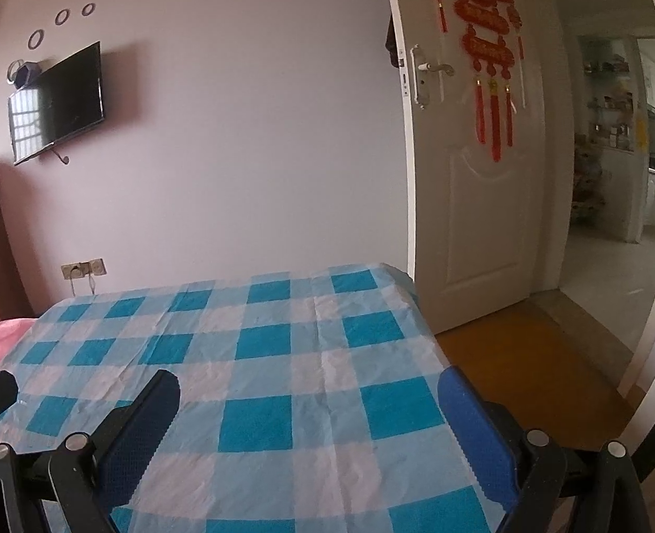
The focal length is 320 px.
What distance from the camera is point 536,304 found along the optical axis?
1.402 m

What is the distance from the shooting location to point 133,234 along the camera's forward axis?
1.410 m

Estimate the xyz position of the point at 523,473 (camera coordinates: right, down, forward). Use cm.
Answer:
(4.8, 4.9, 5.5)

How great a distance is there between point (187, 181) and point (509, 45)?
5.019 feet

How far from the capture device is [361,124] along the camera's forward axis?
1297mm

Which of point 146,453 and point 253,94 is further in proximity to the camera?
point 253,94

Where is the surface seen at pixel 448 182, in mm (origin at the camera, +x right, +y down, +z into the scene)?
(423, -293, 1043)

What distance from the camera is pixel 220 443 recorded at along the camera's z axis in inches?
8.19

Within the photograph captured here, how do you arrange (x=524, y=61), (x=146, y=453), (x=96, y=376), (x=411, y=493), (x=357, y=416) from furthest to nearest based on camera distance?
(x=524, y=61), (x=96, y=376), (x=357, y=416), (x=411, y=493), (x=146, y=453)

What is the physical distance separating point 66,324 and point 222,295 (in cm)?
27.0

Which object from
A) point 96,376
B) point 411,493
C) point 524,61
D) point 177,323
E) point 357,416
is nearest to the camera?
point 411,493

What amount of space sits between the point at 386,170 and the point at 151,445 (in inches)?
56.25

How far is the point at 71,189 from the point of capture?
127.9cm

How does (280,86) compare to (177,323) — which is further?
(280,86)

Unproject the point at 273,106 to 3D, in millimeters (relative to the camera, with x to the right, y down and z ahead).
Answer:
(-222, -683, 1245)

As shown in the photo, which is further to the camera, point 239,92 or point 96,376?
point 239,92

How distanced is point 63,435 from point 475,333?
55.28 inches

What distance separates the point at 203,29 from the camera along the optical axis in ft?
3.509

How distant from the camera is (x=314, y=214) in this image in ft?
4.745

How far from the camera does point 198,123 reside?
1.244 metres

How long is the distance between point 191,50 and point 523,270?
6.007 feet

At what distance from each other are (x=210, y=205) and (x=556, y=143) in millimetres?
1688

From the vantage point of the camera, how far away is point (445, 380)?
0.106 meters
